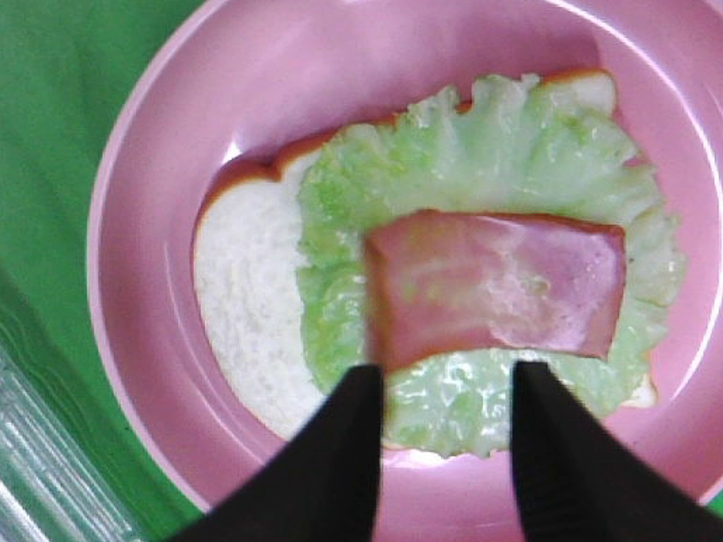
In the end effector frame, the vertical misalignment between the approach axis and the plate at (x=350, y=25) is 2 inches up.
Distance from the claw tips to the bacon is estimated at 3 inches.
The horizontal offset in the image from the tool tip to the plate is 1 inch to the left.
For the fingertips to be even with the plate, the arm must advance 4 inches.
